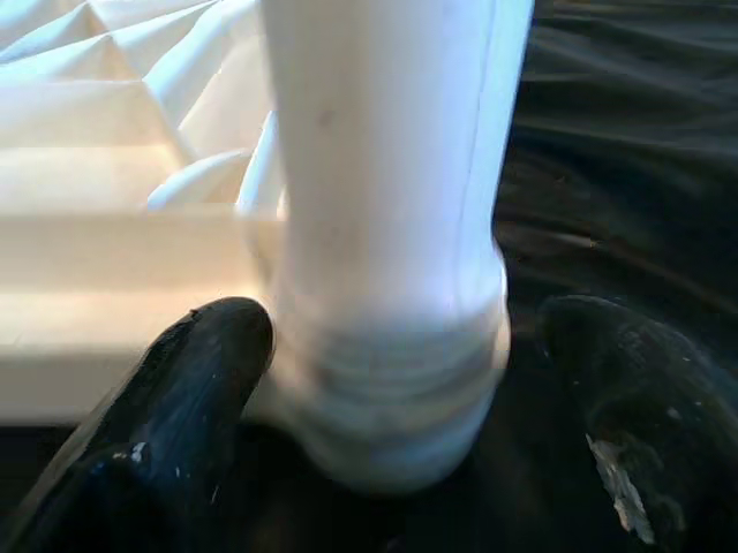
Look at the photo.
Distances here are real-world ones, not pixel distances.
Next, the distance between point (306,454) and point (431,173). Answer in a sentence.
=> Measured point to point, point (306,454) and point (431,173) are 6 cm apart.
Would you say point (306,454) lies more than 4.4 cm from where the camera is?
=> yes
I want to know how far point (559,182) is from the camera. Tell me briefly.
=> The distance between the lens and point (559,182) is 19 cm.
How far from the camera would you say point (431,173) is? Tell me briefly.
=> The camera is separated from point (431,173) by 7 cm.
